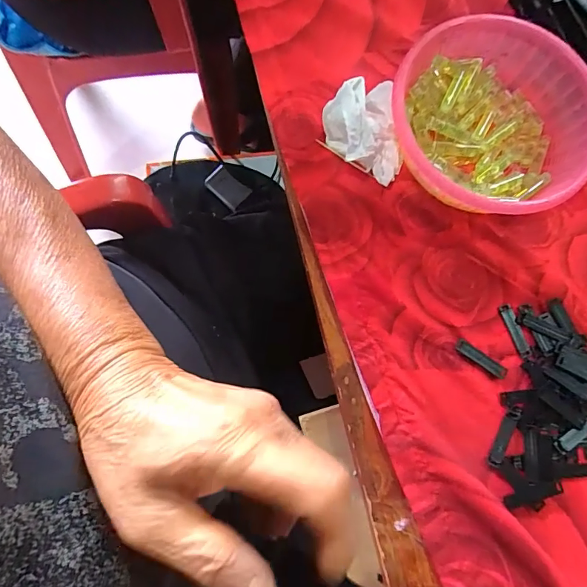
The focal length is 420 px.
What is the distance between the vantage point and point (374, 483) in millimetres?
316

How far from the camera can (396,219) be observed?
0.360 m

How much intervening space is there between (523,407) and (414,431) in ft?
0.302

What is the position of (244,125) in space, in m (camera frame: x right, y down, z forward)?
(-0.095, -0.325, 0.820)

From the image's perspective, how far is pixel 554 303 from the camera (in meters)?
0.353

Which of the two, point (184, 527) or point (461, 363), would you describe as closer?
point (184, 527)

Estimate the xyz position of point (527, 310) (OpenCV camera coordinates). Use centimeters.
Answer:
(19.5, 1.4, 35.4)

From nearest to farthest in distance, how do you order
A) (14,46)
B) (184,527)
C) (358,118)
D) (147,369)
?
(184,527) < (147,369) < (358,118) < (14,46)

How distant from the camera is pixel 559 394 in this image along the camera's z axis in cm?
33.5

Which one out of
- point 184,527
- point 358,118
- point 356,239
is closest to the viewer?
point 184,527

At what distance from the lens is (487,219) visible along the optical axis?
365mm

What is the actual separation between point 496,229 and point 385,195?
3.90 inches

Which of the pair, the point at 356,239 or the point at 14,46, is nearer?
the point at 356,239

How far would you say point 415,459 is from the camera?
31.6cm

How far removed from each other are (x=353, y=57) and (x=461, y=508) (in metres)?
0.397

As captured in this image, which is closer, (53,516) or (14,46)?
(53,516)

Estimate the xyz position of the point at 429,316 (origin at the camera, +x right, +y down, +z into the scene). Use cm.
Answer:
(11.2, 2.0, 34.6)

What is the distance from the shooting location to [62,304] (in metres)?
0.205

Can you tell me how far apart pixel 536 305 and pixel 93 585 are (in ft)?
1.180

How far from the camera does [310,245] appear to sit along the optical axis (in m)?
0.354

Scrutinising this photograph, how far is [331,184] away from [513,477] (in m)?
0.277

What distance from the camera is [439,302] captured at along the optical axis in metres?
0.351

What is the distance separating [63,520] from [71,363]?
2.67 inches
